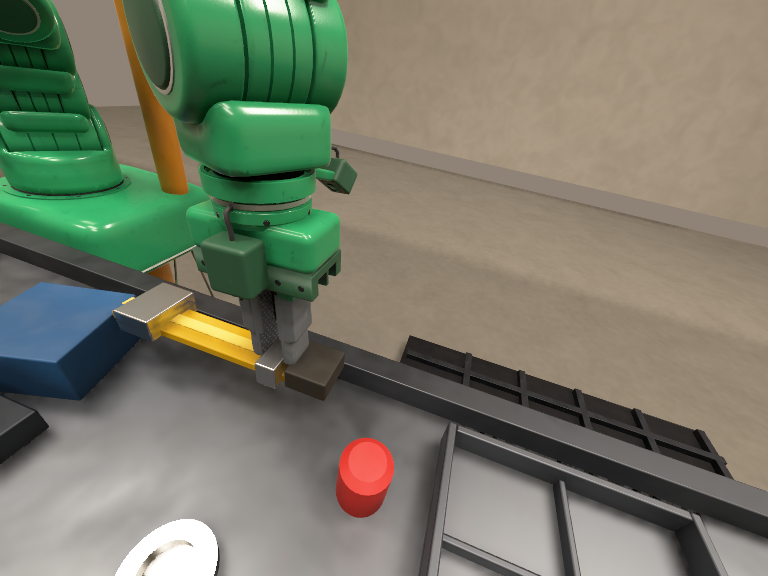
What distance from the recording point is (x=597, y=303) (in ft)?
7.62

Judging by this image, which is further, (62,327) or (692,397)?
(692,397)

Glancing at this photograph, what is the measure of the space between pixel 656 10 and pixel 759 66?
1.74 meters

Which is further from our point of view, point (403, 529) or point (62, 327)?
point (62, 327)

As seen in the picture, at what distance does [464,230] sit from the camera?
3.11m

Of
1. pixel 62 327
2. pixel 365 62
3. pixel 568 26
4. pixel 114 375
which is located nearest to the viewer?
pixel 62 327

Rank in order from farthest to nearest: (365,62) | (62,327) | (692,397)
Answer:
(365,62), (692,397), (62,327)

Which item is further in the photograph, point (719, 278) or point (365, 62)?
point (365, 62)

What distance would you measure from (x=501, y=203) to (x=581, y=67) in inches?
128.68

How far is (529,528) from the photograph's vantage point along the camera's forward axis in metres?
0.26

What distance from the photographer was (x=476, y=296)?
2.13m

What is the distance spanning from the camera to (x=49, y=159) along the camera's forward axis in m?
0.54

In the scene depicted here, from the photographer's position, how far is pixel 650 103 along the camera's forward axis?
5125mm

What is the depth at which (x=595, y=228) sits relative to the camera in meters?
3.87

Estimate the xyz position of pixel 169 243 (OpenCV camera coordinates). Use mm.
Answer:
(-459, -95, 658)

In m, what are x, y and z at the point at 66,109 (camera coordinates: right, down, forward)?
(-0.548, -0.308, 0.530)

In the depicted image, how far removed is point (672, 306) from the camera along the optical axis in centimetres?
247.6

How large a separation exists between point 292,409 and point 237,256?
0.659 feet

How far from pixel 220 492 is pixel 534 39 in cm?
706.0

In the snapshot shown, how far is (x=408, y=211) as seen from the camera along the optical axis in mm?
3302

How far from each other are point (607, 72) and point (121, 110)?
316.40 inches

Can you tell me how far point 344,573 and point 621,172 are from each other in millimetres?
7446

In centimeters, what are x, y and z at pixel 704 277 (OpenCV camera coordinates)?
(323.0, -10.6, 309.8)
